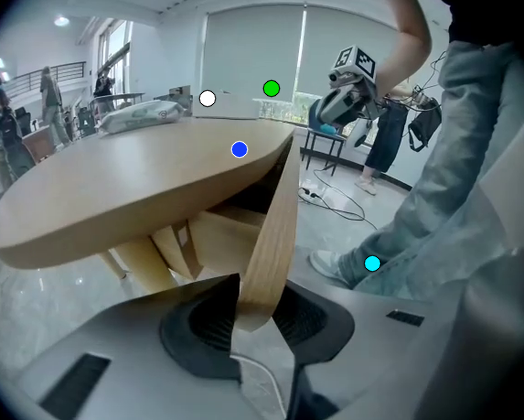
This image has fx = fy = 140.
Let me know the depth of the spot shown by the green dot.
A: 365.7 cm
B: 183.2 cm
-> B
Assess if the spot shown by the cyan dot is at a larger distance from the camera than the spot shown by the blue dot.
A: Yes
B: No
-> A
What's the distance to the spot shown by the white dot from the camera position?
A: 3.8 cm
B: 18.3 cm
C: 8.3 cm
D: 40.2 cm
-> D
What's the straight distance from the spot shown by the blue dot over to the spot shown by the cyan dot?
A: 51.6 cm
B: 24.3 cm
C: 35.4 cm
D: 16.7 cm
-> A
